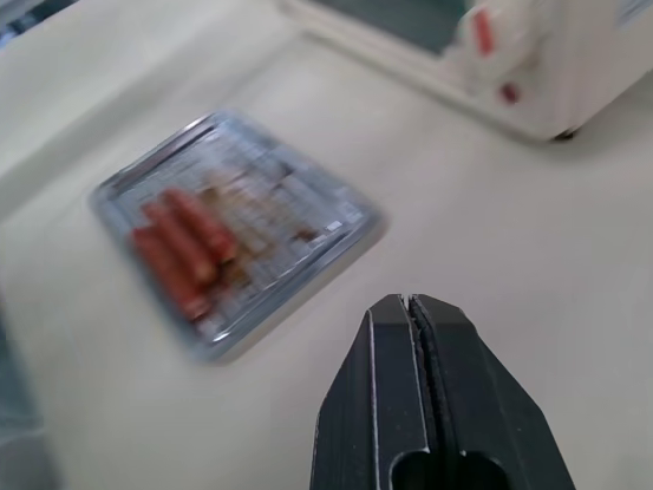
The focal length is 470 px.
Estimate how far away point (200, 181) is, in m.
0.365
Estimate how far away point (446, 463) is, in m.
0.059
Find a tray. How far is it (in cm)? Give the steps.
Position in the image: (294, 219)
Opposite edges: (146, 282), (300, 154)
Size in pixels = √((300 - 146)² + (282 - 154)²) = 200 px
True size ≈ 14.4 cm
Distance = focal length × true size / size in pixels = 470 × 14.4 / 200 = 33.8 cm
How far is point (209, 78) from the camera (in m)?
0.465
